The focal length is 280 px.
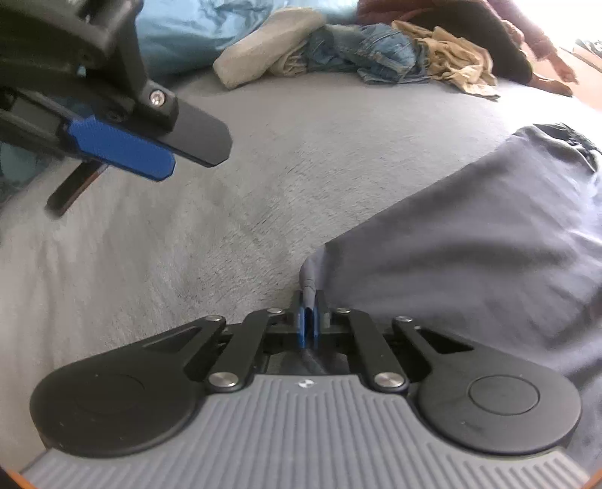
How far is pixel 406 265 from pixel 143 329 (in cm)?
19.3

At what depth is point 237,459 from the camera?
3.9cm

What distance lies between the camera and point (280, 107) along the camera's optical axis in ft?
1.222

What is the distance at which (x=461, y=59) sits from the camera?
0.396 metres

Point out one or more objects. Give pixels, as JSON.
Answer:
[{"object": "shorts", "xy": [470, 233]}]

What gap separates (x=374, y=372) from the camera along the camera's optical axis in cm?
6.4

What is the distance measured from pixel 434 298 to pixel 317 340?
0.314 feet

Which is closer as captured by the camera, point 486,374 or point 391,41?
point 486,374

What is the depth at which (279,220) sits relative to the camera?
239 millimetres

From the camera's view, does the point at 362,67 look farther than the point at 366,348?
Yes

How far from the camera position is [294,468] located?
3.8cm

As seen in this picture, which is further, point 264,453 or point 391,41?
point 391,41

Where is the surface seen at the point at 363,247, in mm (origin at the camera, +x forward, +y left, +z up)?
(174, -35, -1)

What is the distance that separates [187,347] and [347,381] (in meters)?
0.045

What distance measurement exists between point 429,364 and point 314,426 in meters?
0.036

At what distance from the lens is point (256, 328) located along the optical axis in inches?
3.42

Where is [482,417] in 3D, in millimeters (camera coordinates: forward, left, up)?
(44, -38, -37)

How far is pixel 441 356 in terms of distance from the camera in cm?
6.7
